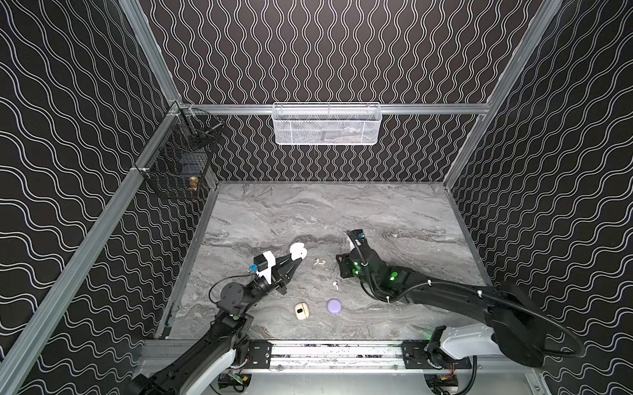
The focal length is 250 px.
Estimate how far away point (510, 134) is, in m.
0.868
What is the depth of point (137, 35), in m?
0.744
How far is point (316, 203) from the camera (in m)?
1.149
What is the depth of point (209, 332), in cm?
58.2
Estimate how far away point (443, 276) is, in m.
0.925
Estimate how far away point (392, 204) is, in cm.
114.8
